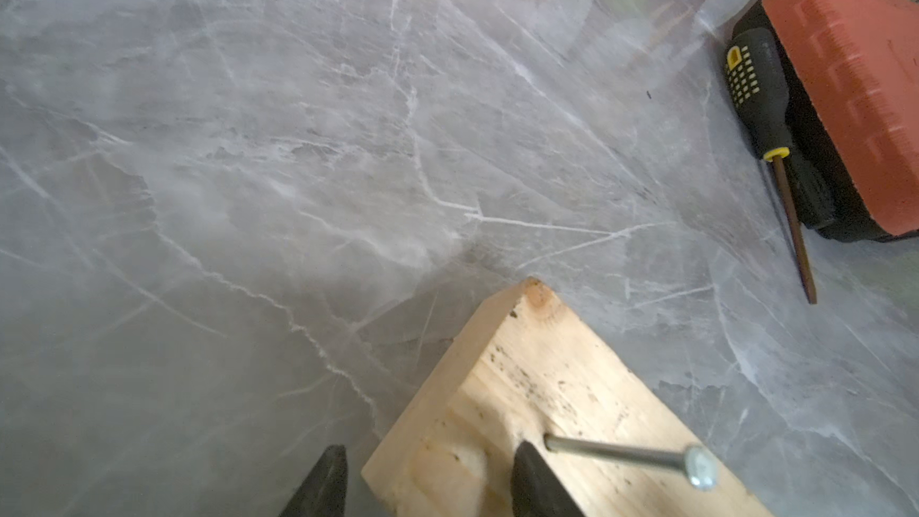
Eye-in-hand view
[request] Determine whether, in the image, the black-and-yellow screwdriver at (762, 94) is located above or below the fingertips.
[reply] Above.
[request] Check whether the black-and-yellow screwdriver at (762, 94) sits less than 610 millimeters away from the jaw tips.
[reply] Yes.
